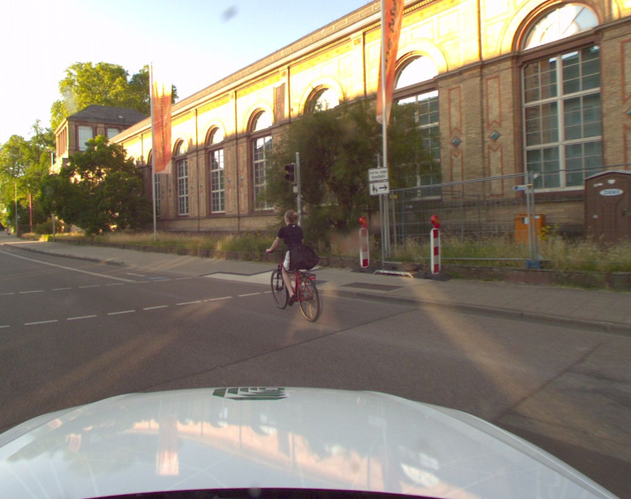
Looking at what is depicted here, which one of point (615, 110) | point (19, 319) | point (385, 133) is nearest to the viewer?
point (19, 319)

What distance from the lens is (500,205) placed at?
52.0ft

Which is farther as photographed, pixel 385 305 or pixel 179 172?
pixel 179 172

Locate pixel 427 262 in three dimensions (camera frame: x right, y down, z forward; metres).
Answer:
(2.61, 0.28, 11.57)

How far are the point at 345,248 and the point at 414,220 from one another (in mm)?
2927

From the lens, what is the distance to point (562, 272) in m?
9.63

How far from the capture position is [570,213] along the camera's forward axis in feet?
47.6

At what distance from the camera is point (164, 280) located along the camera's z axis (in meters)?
12.3

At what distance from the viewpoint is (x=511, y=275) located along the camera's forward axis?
10245mm

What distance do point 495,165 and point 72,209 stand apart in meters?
31.4

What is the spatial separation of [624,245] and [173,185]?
28.9 meters

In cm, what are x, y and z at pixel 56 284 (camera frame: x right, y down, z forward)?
(-702, 95, 1098)

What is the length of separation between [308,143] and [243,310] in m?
7.89

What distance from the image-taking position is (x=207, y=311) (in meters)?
7.70

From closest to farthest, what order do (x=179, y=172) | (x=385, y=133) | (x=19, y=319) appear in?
(x=19, y=319) < (x=385, y=133) < (x=179, y=172)

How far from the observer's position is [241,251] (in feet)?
55.1

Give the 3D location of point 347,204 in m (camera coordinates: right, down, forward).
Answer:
(0.97, -1.59, 15.86)

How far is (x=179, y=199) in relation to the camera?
1295 inches

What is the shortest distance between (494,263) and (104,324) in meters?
8.33

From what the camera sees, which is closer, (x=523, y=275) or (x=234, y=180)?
(x=523, y=275)

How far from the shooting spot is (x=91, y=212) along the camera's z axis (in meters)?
30.5

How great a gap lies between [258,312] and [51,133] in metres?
82.0

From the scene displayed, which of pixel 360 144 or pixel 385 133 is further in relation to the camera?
pixel 360 144
